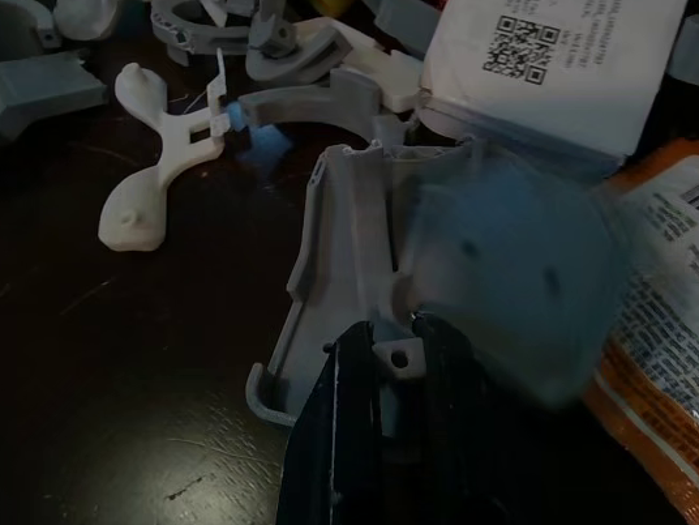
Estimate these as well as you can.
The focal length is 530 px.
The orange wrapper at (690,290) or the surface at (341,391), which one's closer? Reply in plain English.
Measured from the camera, the closer of the surface at (341,391) and the orange wrapper at (690,290) is the surface at (341,391).

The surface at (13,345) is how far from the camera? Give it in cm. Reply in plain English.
From the viewpoint of this photo, the surface at (13,345) is 16.5 cm away.

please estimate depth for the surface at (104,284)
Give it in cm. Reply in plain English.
Looking through the camera, the surface at (104,284) is about 17.3 cm away.

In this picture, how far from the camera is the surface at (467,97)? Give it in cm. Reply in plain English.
The surface at (467,97) sits 13.2 cm from the camera.

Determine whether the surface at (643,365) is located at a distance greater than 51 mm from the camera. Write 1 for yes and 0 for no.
1

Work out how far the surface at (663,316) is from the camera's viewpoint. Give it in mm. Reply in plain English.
The surface at (663,316) lies at roughly 111 mm from the camera.

